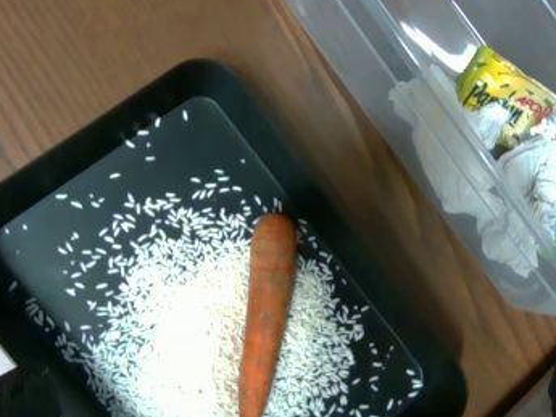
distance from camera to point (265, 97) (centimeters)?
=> About 35.1 cm.
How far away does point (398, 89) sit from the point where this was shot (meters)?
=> Close to 0.298 m.
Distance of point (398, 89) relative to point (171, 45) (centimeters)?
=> About 15.0 cm, straight-line.
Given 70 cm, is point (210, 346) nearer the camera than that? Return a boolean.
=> true
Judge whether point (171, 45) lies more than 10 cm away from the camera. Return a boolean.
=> true
